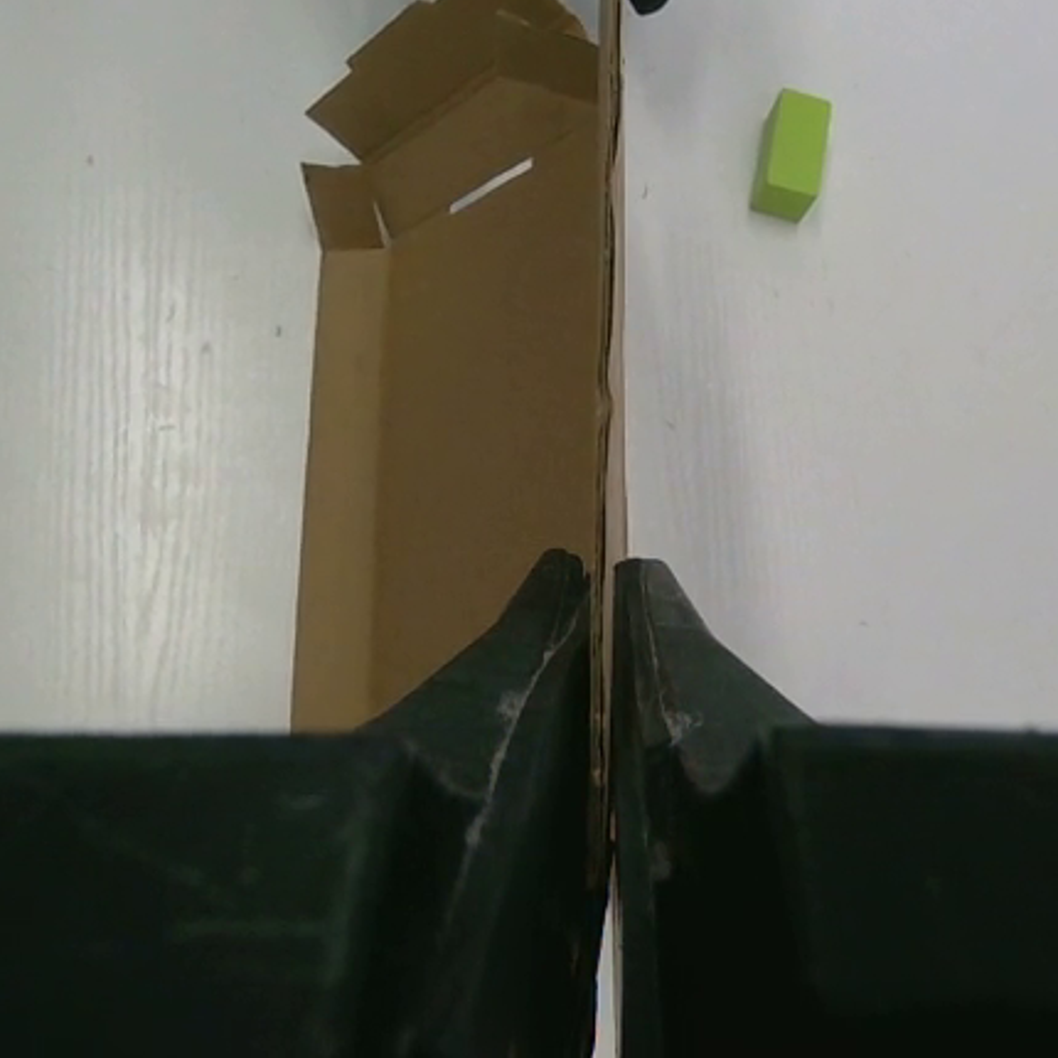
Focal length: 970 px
**Any idea how wide the small yellow-green block is?
[1] 4.4 cm
[2] 6.4 cm
[3] 2.9 cm**
3

**Along its longest axis, how long is the small yellow-green block?
[1] 5.5 cm
[2] 23.9 cm
[3] 11.5 cm**
1

**Depth to the small yellow-green block, please.
[1] 42.2 cm
[2] 74.2 cm**
1

